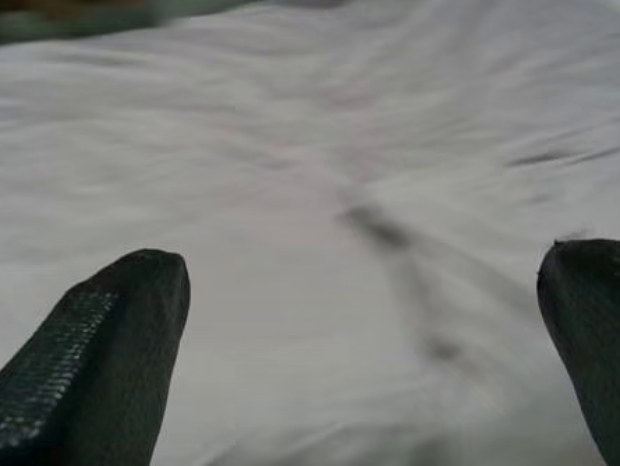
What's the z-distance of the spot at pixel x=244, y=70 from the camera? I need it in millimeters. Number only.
918
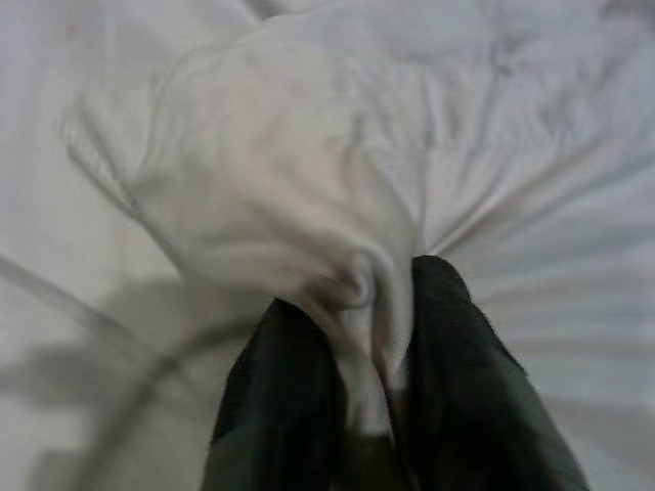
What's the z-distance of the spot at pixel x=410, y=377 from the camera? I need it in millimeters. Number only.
65
